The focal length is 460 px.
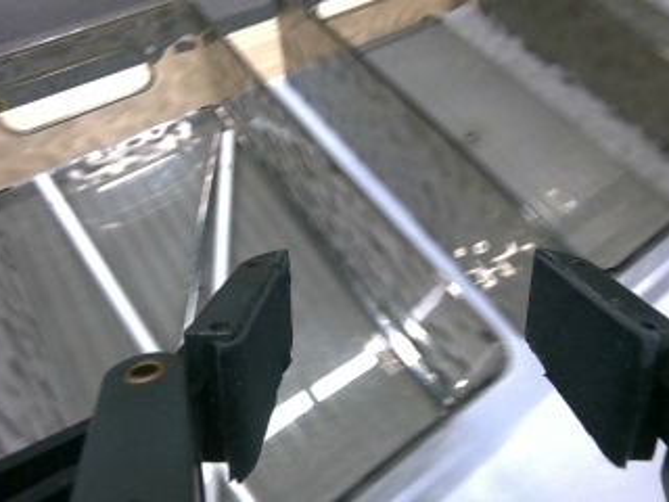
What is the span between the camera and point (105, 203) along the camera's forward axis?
0.283m

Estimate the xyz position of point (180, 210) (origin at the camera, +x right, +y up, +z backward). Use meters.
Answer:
(-0.091, 0.024, -0.279)

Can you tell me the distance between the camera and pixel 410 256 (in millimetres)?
178

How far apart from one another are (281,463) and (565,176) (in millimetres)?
242

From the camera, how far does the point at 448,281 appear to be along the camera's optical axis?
16.7cm

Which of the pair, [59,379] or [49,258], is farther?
[49,258]

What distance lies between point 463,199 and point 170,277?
0.529ft

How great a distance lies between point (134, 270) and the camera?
0.258 metres

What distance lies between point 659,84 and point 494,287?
159mm

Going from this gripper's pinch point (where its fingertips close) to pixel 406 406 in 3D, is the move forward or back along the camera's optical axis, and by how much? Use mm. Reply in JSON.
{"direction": "forward", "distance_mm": 103}

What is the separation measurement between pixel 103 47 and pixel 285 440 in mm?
228

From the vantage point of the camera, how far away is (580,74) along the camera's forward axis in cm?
29.0

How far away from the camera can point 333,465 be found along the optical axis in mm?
202

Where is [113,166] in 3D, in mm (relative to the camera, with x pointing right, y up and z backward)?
(-138, 53, -299)

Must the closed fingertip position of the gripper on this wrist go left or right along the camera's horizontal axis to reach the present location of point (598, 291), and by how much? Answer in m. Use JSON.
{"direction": "right", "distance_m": 0.026}

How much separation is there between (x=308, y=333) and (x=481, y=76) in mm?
242

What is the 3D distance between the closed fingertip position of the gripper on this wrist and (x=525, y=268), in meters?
0.110

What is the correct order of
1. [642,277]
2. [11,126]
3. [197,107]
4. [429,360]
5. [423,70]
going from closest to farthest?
[429,360] → [642,277] → [11,126] → [197,107] → [423,70]

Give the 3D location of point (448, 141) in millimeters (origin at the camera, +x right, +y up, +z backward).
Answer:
(52, 50, -204)

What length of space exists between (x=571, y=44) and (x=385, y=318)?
221mm

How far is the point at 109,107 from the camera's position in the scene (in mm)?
291

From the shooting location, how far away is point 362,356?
0.228 metres

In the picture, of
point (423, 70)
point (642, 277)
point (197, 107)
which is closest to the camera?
point (642, 277)

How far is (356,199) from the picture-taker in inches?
7.70

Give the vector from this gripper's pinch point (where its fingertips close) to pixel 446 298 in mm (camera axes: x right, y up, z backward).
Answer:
(23, -10, -58)

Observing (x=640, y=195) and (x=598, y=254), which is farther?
(x=640, y=195)

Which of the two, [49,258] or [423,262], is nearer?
[423,262]
